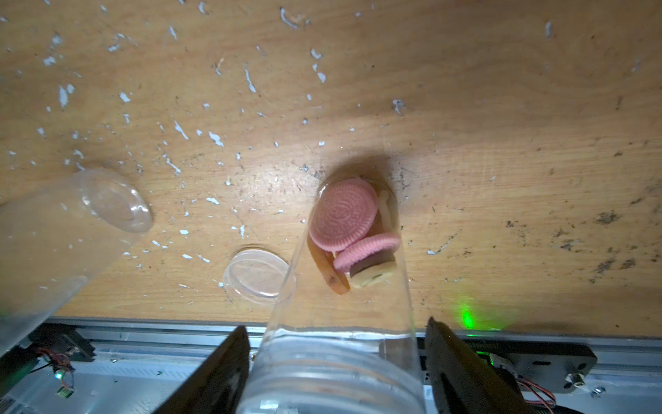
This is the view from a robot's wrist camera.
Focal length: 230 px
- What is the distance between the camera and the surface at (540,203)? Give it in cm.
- 15.5cm
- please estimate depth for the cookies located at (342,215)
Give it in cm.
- 13.3cm
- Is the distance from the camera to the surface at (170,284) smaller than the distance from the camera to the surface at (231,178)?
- No
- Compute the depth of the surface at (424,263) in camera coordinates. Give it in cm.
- 19.2cm
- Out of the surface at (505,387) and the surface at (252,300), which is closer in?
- The surface at (505,387)
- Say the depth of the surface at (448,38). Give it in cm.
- 11.7cm
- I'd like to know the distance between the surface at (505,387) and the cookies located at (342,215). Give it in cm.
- 9.1cm
